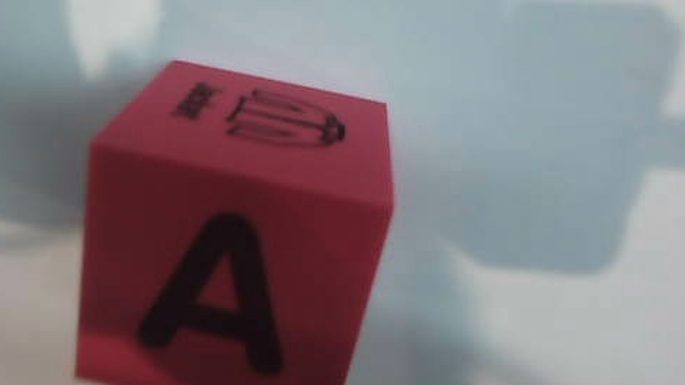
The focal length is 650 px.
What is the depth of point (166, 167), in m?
0.107
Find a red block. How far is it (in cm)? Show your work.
Position in the image: (239, 201)
Endpoints: (87, 206), (373, 273)
Apparent span = sqrt((373 - 87)**2 + (273 - 206)**2) = 294 px
Actual span ~ 5.0 cm
Depth = focal length * actual span / apparent span = 650 * 5.0 / 294 = 11.1 cm
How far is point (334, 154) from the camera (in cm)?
11.8
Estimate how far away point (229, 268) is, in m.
0.113
